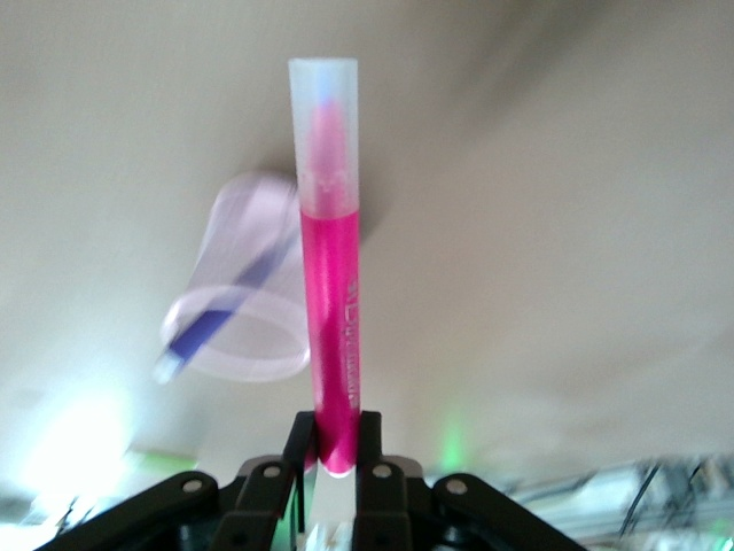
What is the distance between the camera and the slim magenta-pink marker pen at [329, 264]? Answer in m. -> 0.113 metres
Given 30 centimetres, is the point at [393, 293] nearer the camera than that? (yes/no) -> no
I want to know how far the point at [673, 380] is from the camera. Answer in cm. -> 48.4 centimetres
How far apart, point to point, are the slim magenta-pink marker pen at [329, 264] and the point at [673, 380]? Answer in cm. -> 51.9 centimetres
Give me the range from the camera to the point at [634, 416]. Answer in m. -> 0.563 metres
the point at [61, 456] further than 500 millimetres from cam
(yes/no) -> yes
